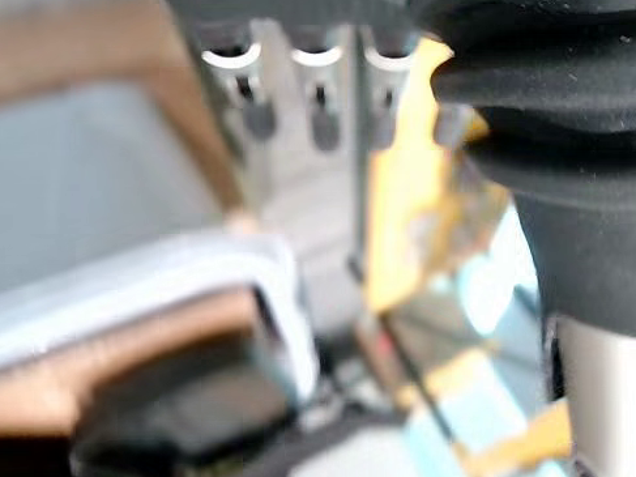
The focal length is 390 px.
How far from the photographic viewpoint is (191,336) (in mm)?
271

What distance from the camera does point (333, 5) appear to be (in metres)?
0.089

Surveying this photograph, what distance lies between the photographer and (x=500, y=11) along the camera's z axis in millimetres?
57

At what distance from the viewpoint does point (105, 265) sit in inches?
9.56

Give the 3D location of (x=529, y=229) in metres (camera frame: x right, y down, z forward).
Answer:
(0.046, -0.002, 0.084)

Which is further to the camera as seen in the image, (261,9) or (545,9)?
(261,9)

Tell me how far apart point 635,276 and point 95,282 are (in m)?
0.247

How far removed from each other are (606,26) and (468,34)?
2.3 centimetres

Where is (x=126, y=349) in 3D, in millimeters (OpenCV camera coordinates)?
(-119, 69, 257)

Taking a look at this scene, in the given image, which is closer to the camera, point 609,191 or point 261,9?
point 609,191

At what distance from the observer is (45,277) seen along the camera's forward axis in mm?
246

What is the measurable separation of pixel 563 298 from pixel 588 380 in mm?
27

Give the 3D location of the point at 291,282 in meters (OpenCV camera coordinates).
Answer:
(-0.019, 0.034, 0.307)

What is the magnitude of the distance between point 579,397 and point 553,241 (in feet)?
0.160

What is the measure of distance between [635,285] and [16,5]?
67.8cm

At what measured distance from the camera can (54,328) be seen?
227mm

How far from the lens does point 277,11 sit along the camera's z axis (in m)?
0.093

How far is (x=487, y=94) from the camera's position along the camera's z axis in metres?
0.064

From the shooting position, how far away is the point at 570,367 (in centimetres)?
9.7
